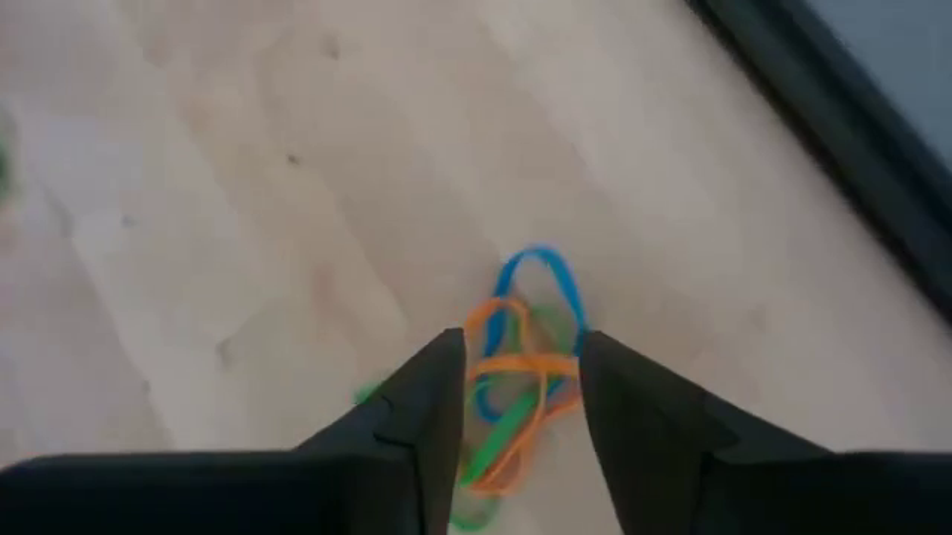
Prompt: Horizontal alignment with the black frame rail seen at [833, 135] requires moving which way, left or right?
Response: Right.

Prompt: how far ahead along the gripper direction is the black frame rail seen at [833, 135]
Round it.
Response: 6cm.

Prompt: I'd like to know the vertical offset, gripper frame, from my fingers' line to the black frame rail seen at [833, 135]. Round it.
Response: 4cm up.

